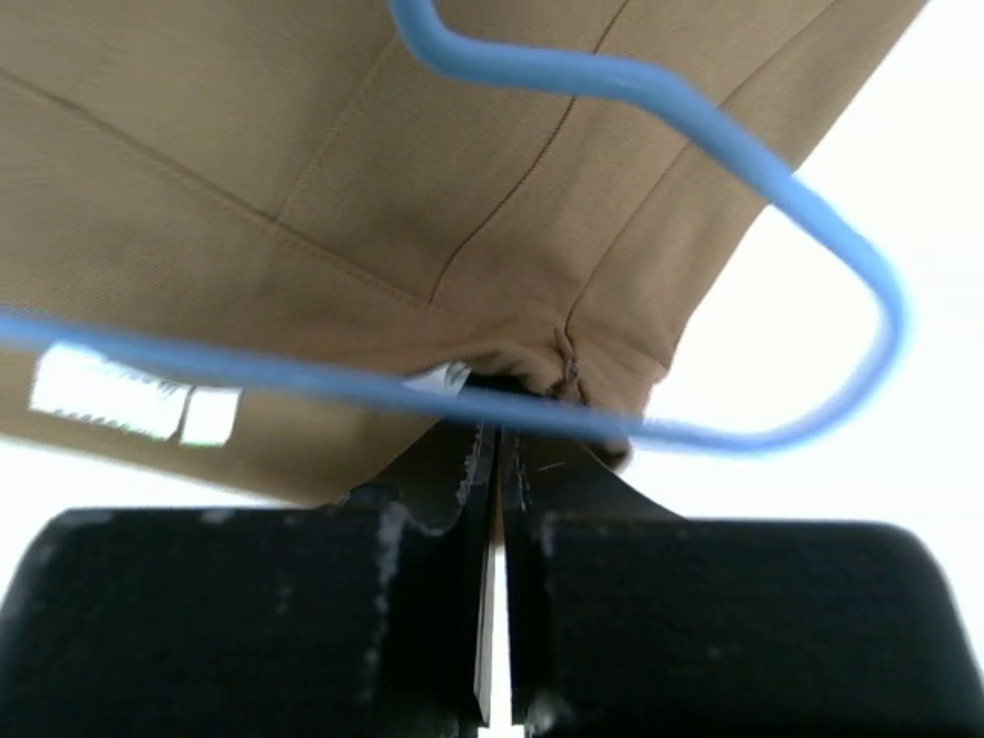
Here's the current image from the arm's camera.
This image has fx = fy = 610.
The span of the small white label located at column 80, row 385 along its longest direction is 3.9 cm.
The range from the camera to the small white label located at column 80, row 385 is 16.8 cm.
